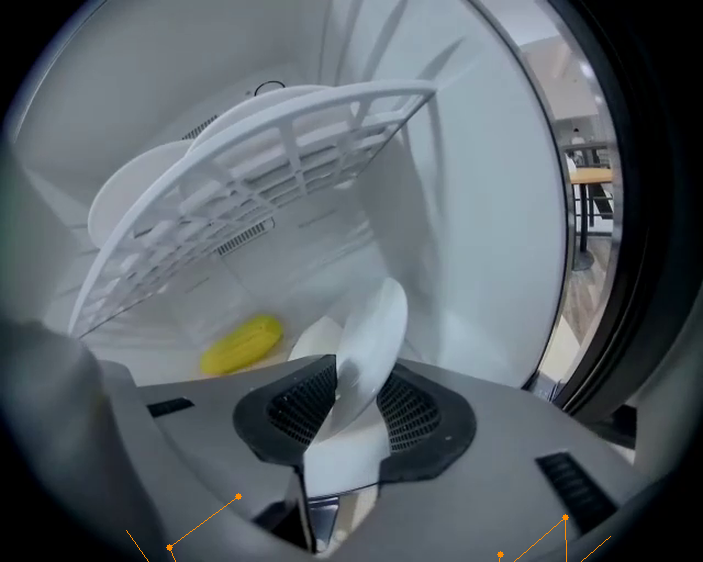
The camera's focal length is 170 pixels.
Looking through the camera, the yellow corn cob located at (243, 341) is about 19.0 cm away.
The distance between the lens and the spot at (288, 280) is 21.8 cm.
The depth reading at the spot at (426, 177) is 8.9 cm.
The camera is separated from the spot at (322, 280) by 22.7 cm.
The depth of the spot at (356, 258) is 23.0 cm.
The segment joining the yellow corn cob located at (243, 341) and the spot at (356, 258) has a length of 19.3 cm.
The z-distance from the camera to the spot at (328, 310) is 23.5 cm.
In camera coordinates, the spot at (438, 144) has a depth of 6.8 cm.
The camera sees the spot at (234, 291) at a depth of 20.6 cm.
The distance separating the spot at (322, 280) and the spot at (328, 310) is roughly 4.4 cm.
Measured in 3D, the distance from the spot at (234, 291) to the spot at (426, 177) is 25.7 cm.
